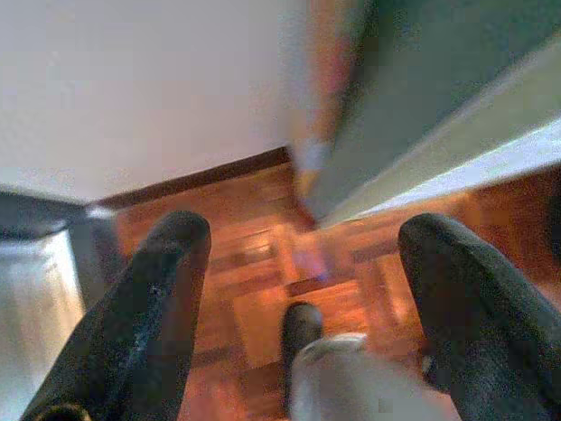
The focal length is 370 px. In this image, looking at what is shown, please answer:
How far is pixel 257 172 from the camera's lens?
68.2 centimetres

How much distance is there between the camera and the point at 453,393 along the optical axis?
7.9 cm

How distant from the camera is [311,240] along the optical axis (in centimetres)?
67.0

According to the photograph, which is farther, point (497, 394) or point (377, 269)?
point (377, 269)

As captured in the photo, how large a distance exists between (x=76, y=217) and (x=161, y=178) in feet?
0.57

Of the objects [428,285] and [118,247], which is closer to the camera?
[428,285]

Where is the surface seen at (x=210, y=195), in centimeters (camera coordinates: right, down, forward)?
(-13.1, -2.8, 68.1)

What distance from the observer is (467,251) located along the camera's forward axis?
76 millimetres

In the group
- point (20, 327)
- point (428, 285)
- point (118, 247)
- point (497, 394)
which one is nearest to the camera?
point (497, 394)

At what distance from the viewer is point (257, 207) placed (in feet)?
2.22

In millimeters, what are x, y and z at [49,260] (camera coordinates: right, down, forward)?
(-408, 89, 636)

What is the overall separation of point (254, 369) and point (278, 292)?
0.468 ft

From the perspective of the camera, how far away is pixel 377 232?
670mm

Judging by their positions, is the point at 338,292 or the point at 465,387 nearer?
the point at 465,387

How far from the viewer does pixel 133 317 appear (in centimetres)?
6.0

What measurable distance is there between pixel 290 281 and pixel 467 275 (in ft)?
1.98

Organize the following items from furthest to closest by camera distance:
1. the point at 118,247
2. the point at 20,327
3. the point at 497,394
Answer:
1. the point at 118,247
2. the point at 20,327
3. the point at 497,394

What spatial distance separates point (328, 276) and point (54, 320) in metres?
0.48

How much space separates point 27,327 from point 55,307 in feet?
0.22

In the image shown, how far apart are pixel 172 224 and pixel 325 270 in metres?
0.59

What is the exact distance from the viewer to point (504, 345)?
0.06m

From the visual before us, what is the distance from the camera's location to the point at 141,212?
0.68 meters

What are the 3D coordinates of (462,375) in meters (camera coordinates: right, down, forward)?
(0.038, 0.034, 0.075)
